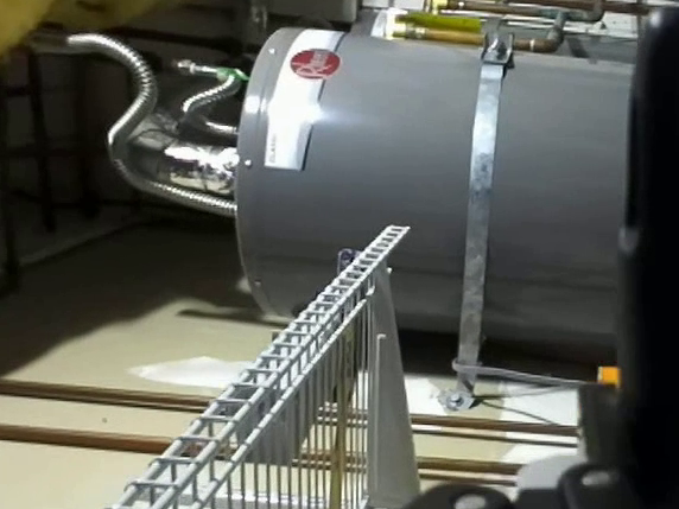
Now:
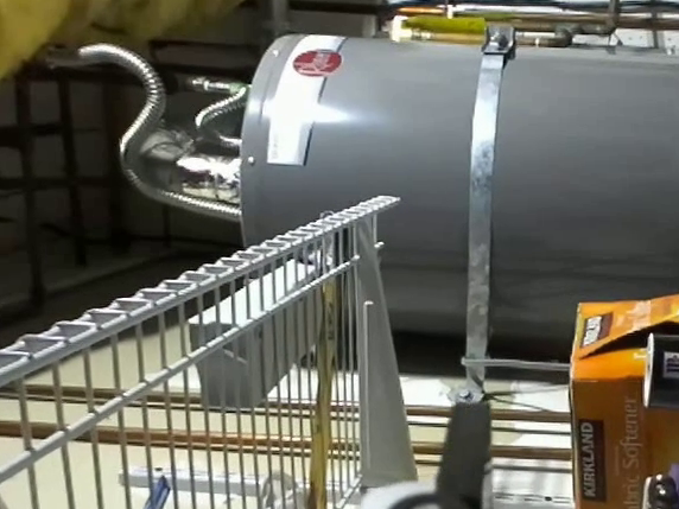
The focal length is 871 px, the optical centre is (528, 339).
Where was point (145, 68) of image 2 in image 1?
[134, 57]
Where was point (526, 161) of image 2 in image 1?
[523, 175]
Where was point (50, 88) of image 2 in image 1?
[21, 55]
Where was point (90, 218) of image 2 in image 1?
[59, 184]
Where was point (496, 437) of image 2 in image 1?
[490, 450]
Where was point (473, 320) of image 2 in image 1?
[466, 328]
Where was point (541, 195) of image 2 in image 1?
[538, 209]
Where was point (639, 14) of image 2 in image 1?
out of view
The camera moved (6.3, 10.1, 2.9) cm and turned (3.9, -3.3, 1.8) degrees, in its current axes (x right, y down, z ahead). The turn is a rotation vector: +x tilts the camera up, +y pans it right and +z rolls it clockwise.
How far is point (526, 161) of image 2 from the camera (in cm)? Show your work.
Same point in image 1: (523, 175)
Lens distortion: small
With the camera's turn undone = (523, 175) rotated by (-3.9, 3.3, -1.8) degrees = (569, 235)
Disparity in y = 235 - 161 = 74 px
Pixels from centre = 235 - 339 = -104 px
Depth = (focal length * move down - pixels from centre * move ahead) / disparity = (871 * 10.1 - (-104) * 2.9) / 74 = (8797.1 - (-301.6)) / 74 = 9098.7 / 74 = 123.0 cm
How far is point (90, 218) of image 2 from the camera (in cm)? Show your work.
Same point in image 1: (59, 184)
Lens distortion: small
With the camera's turn undone = (59, 184) rotated by (-3.9, 3.3, -1.8) degrees = (122, 261)
Disparity in y = 261 - 218 = 43 px
Pixels from centre = 261 - 339 = -78 px
Depth = (focal length * move down - pixels from centre * move ahead) / disparity = (871 * 10.1 - (-78) * 2.9) / 43 = (8797.1 - (-226.2)) / 43 = 9023.3 / 43 = 209.8 cm
